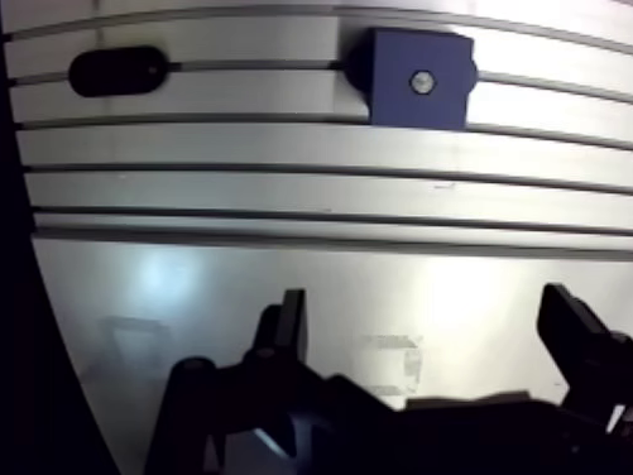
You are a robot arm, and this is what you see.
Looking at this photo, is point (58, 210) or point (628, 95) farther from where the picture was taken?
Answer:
For point (58, 210) versus point (628, 95), the deeper object is point (58, 210).
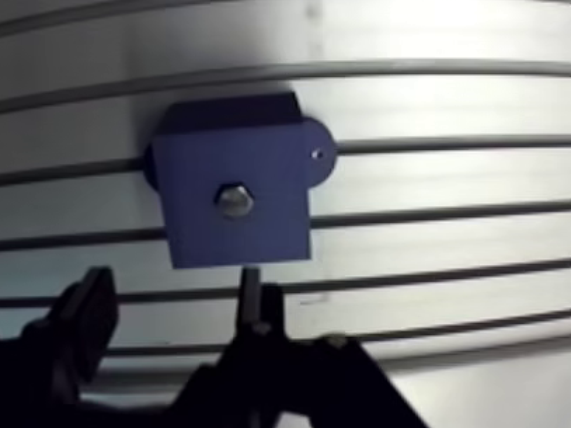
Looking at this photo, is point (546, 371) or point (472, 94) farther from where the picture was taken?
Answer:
For point (546, 371) versus point (472, 94), the deeper object is point (546, 371).
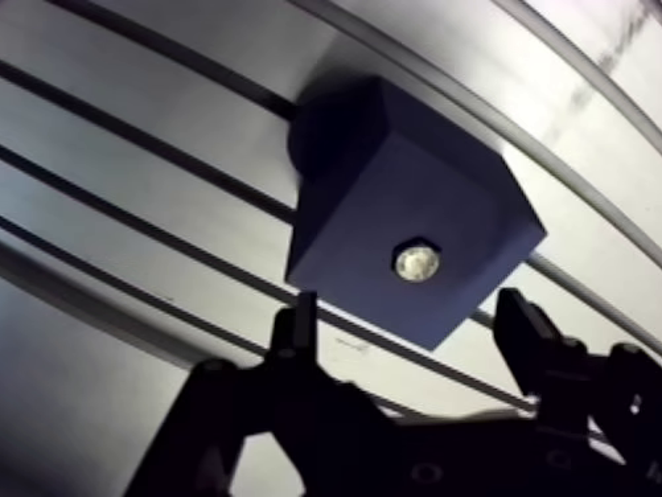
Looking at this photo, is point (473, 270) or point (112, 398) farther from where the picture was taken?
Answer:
For point (473, 270) versus point (112, 398), the deeper object is point (112, 398).
